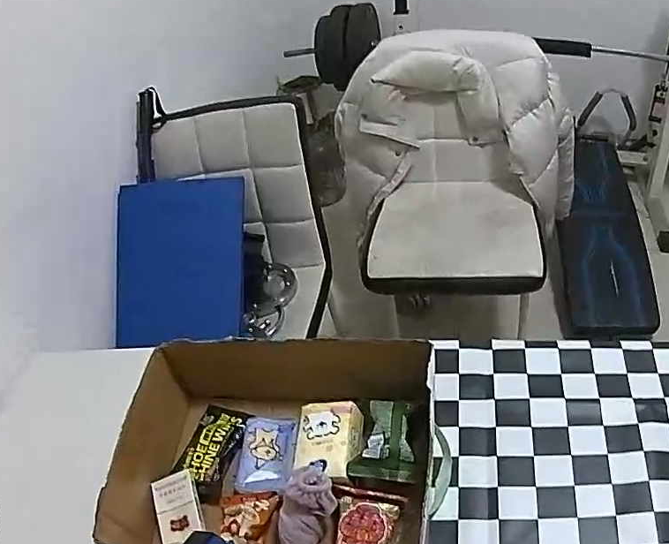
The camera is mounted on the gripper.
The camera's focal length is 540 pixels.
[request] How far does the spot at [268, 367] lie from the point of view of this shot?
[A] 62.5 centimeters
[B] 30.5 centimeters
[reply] [A] 62.5 centimeters
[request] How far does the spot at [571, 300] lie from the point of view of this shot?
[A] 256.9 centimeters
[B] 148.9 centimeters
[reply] [B] 148.9 centimeters
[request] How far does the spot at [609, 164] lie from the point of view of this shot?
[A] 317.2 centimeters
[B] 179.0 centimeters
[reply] [B] 179.0 centimeters
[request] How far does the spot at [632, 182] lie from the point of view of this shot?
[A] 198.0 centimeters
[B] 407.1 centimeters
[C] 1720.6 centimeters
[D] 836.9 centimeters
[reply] [A] 198.0 centimeters
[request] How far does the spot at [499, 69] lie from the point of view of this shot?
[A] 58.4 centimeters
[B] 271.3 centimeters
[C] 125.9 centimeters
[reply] [C] 125.9 centimeters
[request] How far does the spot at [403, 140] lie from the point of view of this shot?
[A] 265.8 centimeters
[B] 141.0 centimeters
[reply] [B] 141.0 centimeters
